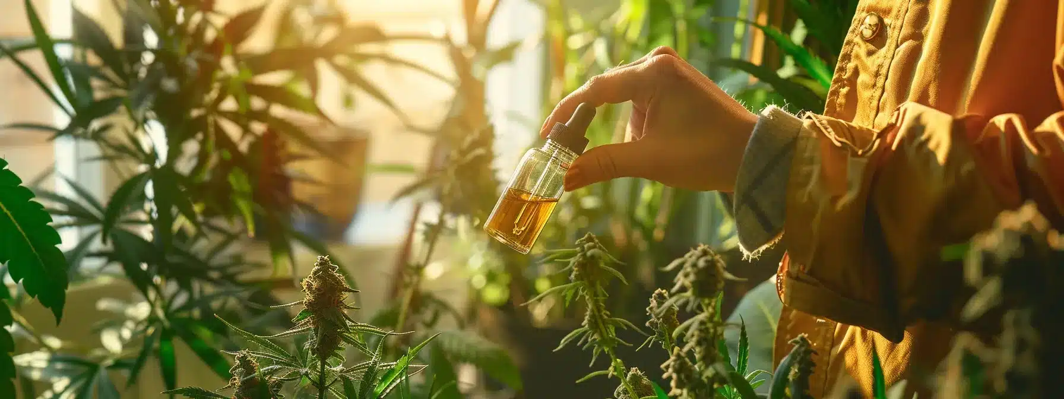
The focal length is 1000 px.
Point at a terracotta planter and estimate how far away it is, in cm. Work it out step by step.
Pixel: (331, 182)
Endpoints: (317, 238), (346, 127)
Size in pixels = sqrt((346 - 317)^2 + (238 - 127)^2) = 115 px
Physical size: about 17.5 cm
Depth = focal length * physical size / size in pixels = 1000 * 17.5 / 115 = 152.2 cm
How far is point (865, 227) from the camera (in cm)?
56.1
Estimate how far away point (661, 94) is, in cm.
58.7
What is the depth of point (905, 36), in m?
0.637
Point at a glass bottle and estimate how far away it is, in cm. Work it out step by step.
Pixel: (538, 183)
Endpoints: (502, 241), (588, 104)
Size in pixels = sqrt((588 - 502)^2 + (241 - 104)^2) = 162 px
Physical size: about 10.2 cm
Depth = focal length * physical size / size in pixels = 1000 * 10.2 / 162 = 63.0 cm
